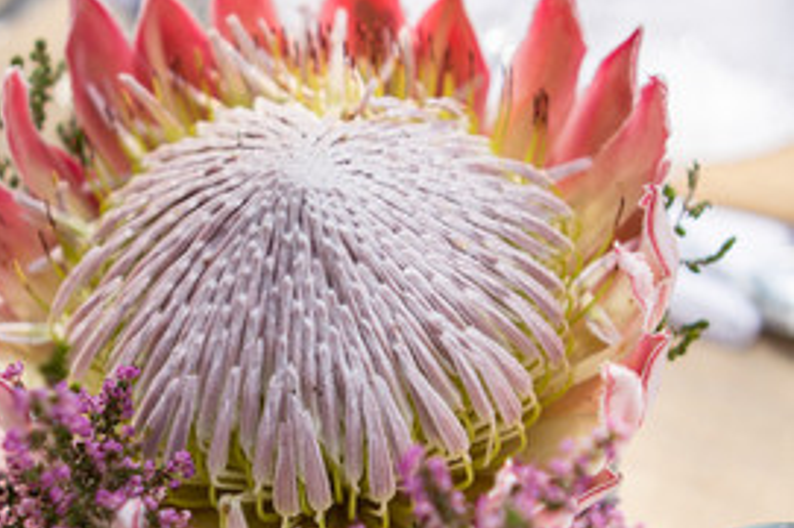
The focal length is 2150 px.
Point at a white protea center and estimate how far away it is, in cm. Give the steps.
Location: (326, 300)
Opposite edges: (57, 306), (566, 288)
Size in the image = sqrt((566 - 57)^2 + (306 - 288)^2) = 509 px
Actual size ≈ 11.5 cm
Depth = focal length * actual size / size in the image = 2150 * 11.5 / 509 = 48.6 cm
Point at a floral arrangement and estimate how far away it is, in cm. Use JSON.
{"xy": [317, 341], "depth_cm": 47.6}
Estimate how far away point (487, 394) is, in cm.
48.4
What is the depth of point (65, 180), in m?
0.534
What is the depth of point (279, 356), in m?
0.476
